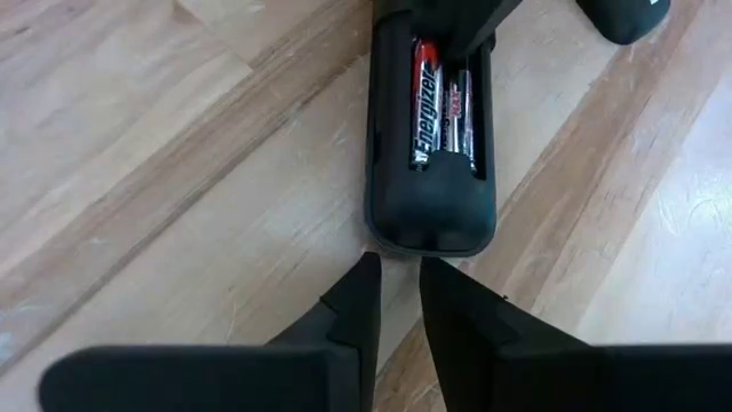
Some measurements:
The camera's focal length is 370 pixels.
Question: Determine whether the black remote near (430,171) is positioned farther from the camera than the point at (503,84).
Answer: No.

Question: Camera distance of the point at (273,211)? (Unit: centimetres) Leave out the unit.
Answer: 10.7

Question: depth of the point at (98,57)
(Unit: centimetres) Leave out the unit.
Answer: 10.3

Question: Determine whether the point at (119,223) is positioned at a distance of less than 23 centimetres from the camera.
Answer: Yes.

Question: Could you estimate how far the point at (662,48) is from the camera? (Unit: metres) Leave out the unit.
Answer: 0.163

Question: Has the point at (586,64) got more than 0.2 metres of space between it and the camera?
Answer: No.

